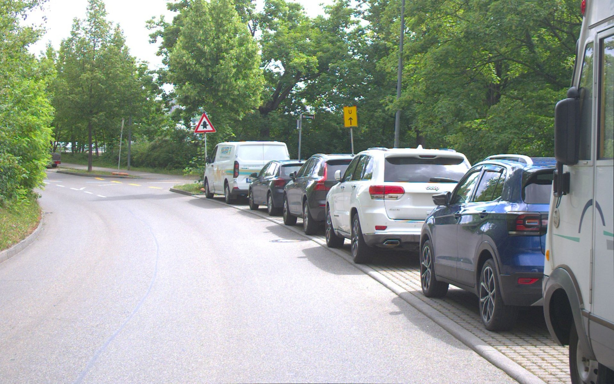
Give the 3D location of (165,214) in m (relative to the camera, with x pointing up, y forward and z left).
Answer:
(-0.75, 31.70, 4.03)

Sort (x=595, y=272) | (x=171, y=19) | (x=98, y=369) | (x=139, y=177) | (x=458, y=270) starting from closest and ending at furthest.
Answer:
(x=595, y=272) < (x=98, y=369) < (x=458, y=270) < (x=139, y=177) < (x=171, y=19)

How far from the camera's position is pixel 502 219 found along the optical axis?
9817 mm

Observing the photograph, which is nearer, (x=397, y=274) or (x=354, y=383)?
(x=354, y=383)

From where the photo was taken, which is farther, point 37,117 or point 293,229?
point 293,229

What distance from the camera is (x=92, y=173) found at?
189 ft

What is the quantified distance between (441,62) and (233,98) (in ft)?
50.8

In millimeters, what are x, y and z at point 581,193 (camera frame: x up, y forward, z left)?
(-29, 6207, -1567)

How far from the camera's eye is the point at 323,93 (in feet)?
199

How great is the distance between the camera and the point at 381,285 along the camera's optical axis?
14.2 meters

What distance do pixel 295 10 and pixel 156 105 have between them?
9192mm

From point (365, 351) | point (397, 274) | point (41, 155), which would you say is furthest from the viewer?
point (41, 155)

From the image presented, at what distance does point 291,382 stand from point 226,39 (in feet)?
115

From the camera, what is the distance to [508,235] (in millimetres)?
9448

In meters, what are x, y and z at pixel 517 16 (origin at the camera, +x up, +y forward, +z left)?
(3.84, 24.71, -4.80)

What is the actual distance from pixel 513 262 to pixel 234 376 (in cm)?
268

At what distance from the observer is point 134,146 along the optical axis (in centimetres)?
6604

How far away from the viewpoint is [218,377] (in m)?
8.15

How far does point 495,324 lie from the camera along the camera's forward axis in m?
9.80

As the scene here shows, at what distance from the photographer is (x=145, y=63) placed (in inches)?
2714

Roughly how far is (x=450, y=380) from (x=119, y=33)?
53.5 meters

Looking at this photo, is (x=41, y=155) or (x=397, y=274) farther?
(x=41, y=155)

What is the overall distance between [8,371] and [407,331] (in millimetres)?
3732
